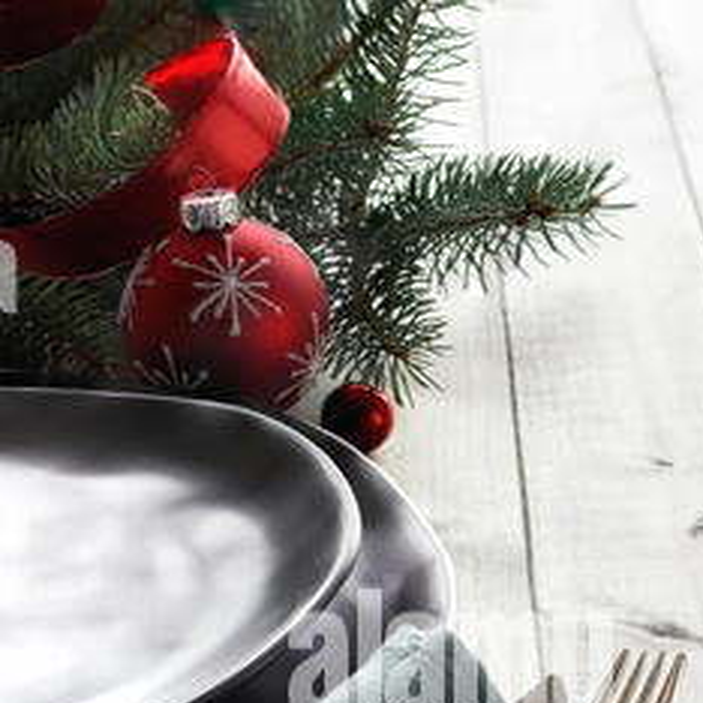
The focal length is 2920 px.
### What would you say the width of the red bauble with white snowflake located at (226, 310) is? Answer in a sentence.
My estimate is 0.077 m.

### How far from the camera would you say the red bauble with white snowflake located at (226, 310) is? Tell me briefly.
1.145 m or so.

